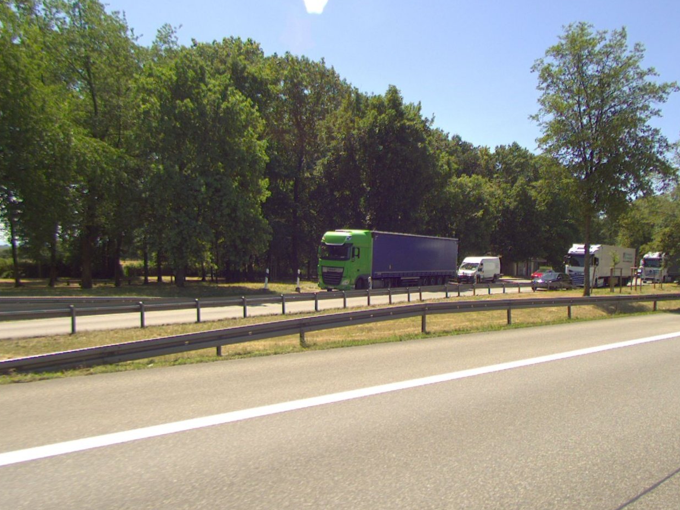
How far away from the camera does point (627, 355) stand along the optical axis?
9.89 meters

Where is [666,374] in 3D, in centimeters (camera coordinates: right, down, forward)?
(480, 170, 799)

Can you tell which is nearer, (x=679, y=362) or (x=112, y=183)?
(x=679, y=362)

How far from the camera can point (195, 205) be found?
31888mm

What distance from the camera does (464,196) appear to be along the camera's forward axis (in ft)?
197

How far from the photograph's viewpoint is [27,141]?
81.8 feet

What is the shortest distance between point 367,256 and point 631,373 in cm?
2683

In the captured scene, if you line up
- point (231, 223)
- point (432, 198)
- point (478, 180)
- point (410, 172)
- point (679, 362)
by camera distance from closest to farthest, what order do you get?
point (679, 362) < point (231, 223) < point (410, 172) < point (432, 198) < point (478, 180)

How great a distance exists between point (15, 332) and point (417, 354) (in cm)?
1040

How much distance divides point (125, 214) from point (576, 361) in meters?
24.5

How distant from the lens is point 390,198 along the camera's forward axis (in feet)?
148

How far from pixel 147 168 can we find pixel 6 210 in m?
7.45

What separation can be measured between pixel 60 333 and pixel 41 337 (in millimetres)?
534

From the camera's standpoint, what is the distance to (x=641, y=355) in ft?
32.4

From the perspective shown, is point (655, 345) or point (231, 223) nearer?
point (655, 345)

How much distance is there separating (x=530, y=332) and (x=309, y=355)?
675 cm

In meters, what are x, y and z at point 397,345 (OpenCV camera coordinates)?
(1.17, 1.79, 11.01)

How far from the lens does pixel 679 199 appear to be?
51.8 m

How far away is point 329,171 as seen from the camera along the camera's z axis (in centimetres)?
4527

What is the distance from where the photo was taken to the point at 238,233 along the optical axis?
95.3 feet

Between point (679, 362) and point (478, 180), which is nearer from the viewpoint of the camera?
point (679, 362)

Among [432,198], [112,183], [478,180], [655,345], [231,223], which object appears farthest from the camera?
[478,180]

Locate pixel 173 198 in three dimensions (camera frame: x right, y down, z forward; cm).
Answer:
(-847, -276, 2778)
